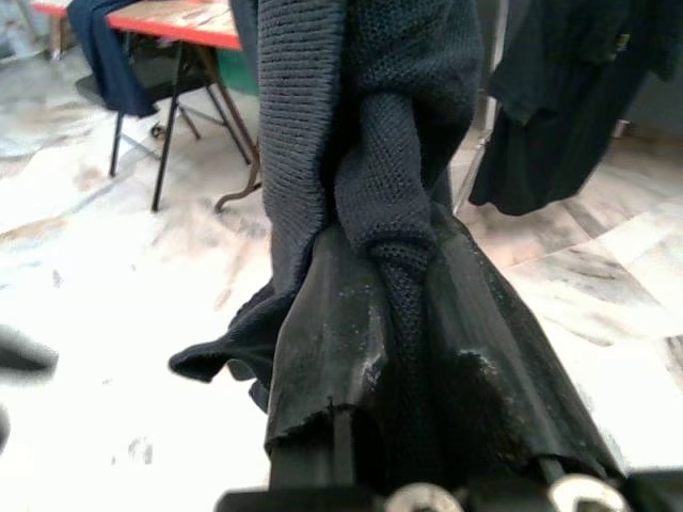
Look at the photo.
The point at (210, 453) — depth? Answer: Approximately 848 millimeters
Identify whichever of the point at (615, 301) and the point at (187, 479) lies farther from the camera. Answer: The point at (615, 301)
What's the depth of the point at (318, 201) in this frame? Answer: Approximately 84 millimeters
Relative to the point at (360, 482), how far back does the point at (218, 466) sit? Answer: Approximately 754 millimeters
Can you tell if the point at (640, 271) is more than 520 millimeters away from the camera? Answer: Yes
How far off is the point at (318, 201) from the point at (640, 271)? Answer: Approximately 1242 millimeters
